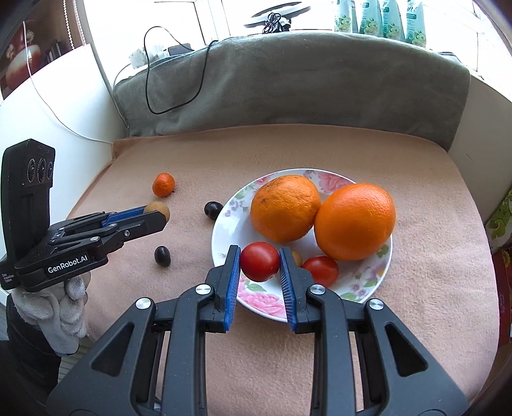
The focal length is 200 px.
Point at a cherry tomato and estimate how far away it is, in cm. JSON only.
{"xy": [258, 257], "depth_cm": 10.8}
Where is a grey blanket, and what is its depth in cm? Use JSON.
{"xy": [365, 81], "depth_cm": 24.2}
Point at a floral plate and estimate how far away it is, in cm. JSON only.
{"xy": [360, 279], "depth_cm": 14.4}
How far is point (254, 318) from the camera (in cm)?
15.8
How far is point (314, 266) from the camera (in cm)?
15.6
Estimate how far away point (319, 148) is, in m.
0.306
